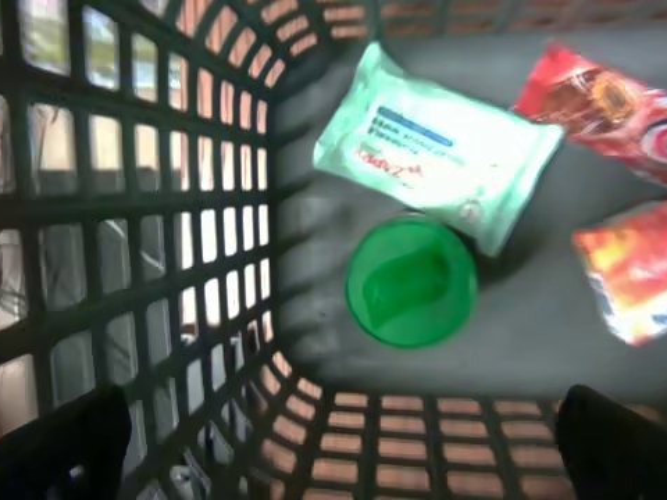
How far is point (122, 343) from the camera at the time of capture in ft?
0.542

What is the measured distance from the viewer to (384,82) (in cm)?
26.7

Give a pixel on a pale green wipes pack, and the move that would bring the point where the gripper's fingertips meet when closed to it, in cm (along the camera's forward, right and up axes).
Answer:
(434, 140), offset (17.0, 5.9, 9.8)

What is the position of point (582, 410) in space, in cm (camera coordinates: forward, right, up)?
(8.5, 4.7, -3.1)

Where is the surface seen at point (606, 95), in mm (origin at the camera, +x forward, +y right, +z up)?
(261, 160, 91)

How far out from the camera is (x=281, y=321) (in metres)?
0.313

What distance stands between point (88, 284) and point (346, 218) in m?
0.185

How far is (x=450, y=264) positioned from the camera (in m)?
0.217

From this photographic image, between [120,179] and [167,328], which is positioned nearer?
[120,179]

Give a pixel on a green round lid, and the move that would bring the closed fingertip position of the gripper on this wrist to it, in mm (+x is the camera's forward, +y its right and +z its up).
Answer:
(412, 282), offset (126, 38, 18)

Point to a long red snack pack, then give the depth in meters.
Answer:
(657, 125), 0.258 meters

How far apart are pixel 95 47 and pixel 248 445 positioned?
0.192m

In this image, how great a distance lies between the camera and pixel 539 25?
253mm

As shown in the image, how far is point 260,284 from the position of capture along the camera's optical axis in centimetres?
28.5

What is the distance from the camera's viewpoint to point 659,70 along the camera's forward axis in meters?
0.260

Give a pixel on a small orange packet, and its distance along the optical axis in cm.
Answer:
(648, 268), 25.5 cm

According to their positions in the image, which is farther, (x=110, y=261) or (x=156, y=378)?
(x=156, y=378)

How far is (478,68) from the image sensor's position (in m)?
0.276

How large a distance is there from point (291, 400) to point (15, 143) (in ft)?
0.691

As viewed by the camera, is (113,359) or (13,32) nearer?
(13,32)

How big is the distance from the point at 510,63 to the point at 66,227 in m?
0.256
